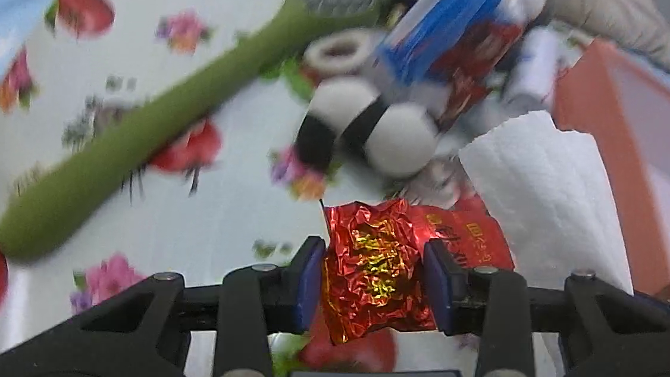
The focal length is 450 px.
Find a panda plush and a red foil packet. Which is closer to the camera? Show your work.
Panda plush: at (348, 117), depth ~ 33.8 cm
Red foil packet: at (371, 264), depth ~ 14.8 cm
Depths: 14.8 < 33.8
Closer to the camera: red foil packet
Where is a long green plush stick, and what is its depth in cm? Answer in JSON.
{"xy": [325, 0], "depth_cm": 43.3}
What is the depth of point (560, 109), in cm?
50.2
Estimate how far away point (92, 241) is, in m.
0.23
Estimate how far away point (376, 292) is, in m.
0.14
